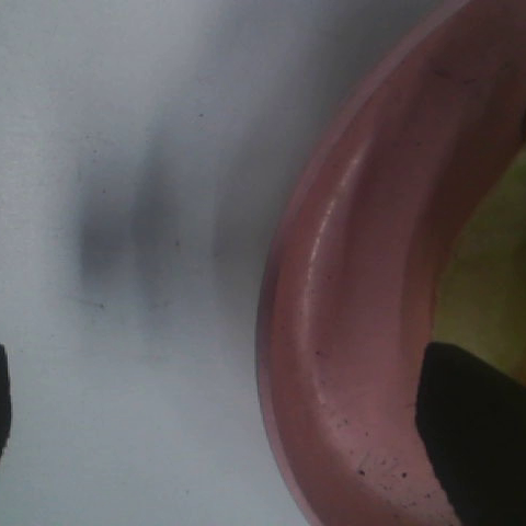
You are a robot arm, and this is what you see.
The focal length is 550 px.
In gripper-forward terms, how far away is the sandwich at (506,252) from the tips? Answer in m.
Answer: 0.026 metres
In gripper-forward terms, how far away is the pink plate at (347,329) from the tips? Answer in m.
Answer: 0.041 metres
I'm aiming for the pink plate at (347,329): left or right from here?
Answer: Right
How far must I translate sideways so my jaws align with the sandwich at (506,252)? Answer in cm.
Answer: 7.4 centimetres right
